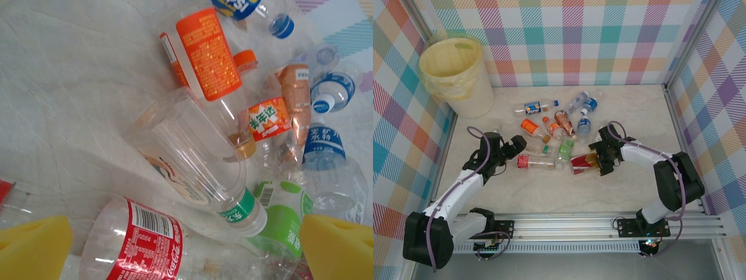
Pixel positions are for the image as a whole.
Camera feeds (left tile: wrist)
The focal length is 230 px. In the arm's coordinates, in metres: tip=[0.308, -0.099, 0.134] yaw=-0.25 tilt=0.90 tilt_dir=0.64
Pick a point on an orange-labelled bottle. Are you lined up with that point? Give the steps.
Orange-labelled bottle: at (207, 55)
Where the gripper would land, going straight down: (114, 212)
Offset right in the image ≈ 0.069 m
Offset up in the image ≈ 0.129 m
Image right, in the arm's axes = (cos(yaw), sin(yaw)) = (cos(-0.25), sin(-0.25)) = (0.969, -0.247)
Image up, in the arm's axes = (-sin(yaw), cos(yaw)) = (0.247, 0.969)
Move = offset right · image right + offset up · image up = 0.069 · (0.969, -0.247) + 0.129 · (0.247, 0.969) = (0.099, 0.108) m
Goal = tip + move = (0.308, -0.099) + (0.099, 0.108) = (0.407, 0.009) m
Length of the move = √(0.099² + 0.108²) = 0.147 m
Lined up (within 0.02 m)? 0.147 ≥ 0.02, so no
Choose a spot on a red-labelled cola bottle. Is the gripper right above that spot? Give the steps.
Red-labelled cola bottle: at (146, 245)
Where the gripper would land, going straight down: (114, 212)
Offset right in the image ≈ 0.013 m
Offset up in the image ≈ -0.018 m
Image right, in the arm's axes = (cos(yaw), sin(yaw)) = (cos(-0.25), sin(-0.25)) = (0.969, -0.247)
Image up, in the arm's axes = (-sin(yaw), cos(yaw)) = (0.247, 0.969)
Move = offset right · image right + offset up · image up = 0.013 · (0.969, -0.247) + (-0.018) · (0.247, 0.969) = (0.008, -0.021) m
Goal = tip + move = (0.308, -0.099) + (0.008, -0.021) = (0.316, -0.120) m
Length of the move = √(0.008² + (-0.021)²) = 0.022 m
Lined up (within 0.02 m)? 0.022 ≥ 0.02, so no
